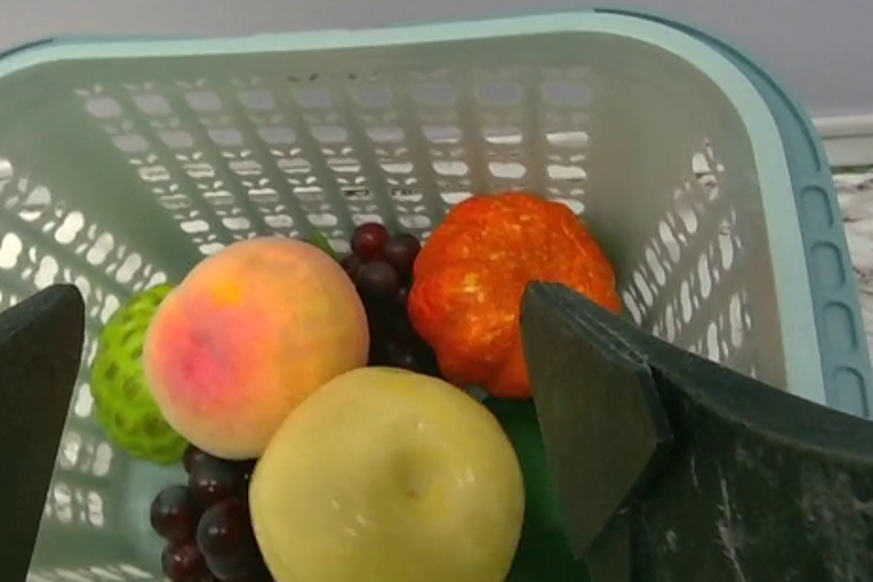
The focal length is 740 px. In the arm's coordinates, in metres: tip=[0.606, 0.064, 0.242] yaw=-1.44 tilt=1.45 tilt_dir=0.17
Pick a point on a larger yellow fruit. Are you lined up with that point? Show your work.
Larger yellow fruit: at (403, 579)
Where the gripper would land if lowered straight down: (374, 401)
Gap right in the picture: about 0.006 m
Gap up in the picture: about -0.045 m
Picture right, in the arm's axes = (cos(yaw), sin(yaw)) = (cos(-1.44), sin(-1.44)) = (0.130, -0.991)
Picture up, in the arm's axes = (-sin(yaw), cos(yaw)) = (0.991, 0.130)
Move = gap right * picture right + gap up * picture up = 0.006 * (0.130, -0.991) + (-0.045) * (0.991, 0.130) = (-0.044, -0.012) m
Target = tip + move = (0.606, 0.064) + (-0.044, -0.012) = (0.562, 0.052) m
Distance to move = sqrt((-0.044)^2 + (-0.012)^2) = 0.046 m
Lined up (within 0.02 m)? 0.046 >= 0.02, so no
